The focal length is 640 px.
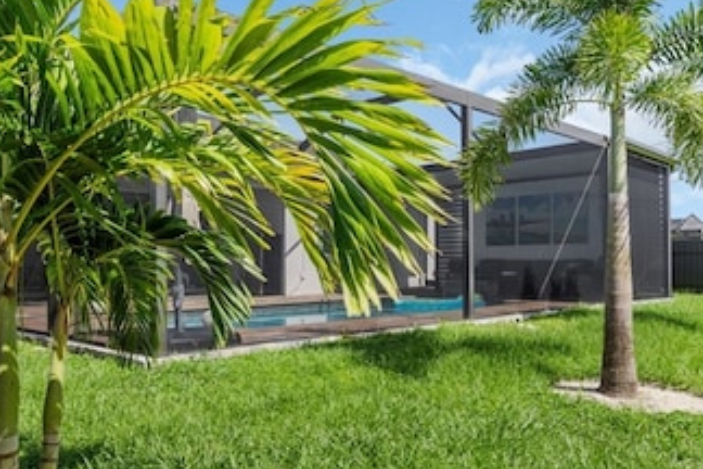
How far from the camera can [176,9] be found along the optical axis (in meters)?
1.40

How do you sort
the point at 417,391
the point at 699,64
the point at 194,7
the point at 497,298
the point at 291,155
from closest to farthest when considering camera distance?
the point at 194,7 < the point at 291,155 < the point at 417,391 < the point at 699,64 < the point at 497,298

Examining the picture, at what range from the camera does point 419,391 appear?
5.13m

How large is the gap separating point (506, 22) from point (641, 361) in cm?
359

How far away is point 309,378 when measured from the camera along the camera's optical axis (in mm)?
5458

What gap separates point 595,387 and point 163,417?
372cm

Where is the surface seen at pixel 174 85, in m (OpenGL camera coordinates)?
(-0.42, 0.35, -1.50)

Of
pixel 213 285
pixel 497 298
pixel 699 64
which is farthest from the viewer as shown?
pixel 497 298

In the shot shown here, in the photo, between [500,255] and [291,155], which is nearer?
[291,155]

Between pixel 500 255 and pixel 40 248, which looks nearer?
pixel 40 248

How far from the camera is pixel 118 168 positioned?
1.87 metres

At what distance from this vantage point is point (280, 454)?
3556 mm

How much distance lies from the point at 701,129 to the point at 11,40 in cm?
658

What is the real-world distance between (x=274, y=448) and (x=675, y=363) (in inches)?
182

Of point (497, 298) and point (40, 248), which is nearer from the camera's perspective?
point (40, 248)

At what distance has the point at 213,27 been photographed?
1377mm

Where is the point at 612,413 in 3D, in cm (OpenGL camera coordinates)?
(185, -129, -479)

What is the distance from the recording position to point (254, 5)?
1365 mm

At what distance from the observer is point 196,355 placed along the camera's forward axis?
6.27 m

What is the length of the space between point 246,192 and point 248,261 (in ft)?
1.09

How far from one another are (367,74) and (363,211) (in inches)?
13.0

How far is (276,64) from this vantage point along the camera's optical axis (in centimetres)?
143

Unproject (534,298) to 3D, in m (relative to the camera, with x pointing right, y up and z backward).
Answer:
(3.09, -1.12, -11.43)
